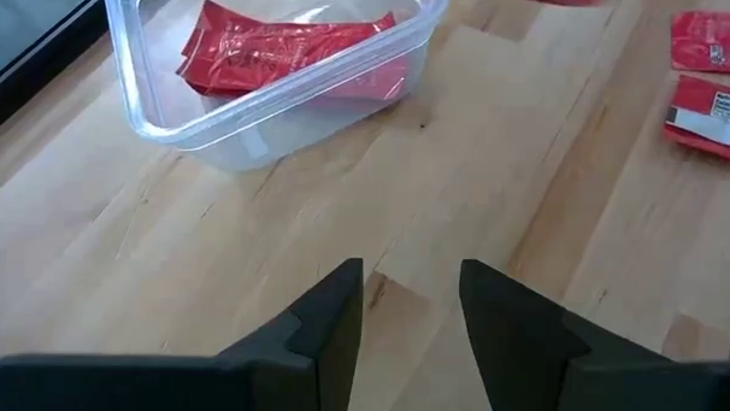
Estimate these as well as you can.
farther one between the spot at (88, 16) and the spot at (630, 98)	spot at (88, 16)
farther one between the spot at (449, 248) and the spot at (196, 192)	spot at (196, 192)
farther one between the spot at (366, 392) and the spot at (580, 151)	spot at (580, 151)
the spot at (576, 241) depth value (centimetres)	19.4
3D distance between the spot at (88, 16) and the spot at (576, 241) (centimetres)	40.8
